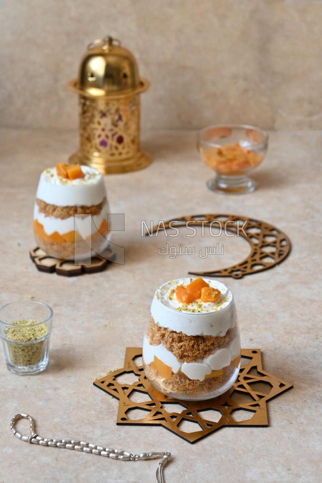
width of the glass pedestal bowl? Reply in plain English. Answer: It measures about 0.095 m.
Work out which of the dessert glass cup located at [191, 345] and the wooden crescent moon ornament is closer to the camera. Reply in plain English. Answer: I'd say the dessert glass cup.
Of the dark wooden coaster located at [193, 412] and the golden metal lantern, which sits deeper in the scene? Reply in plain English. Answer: Probably the golden metal lantern.
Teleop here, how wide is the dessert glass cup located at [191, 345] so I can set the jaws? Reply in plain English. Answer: Around 0.087 m, I'd say.
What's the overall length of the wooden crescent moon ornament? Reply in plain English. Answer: I make the wooden crescent moon ornament about 0.167 m.
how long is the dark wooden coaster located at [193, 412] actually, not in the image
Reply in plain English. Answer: Probably 0.182 m.
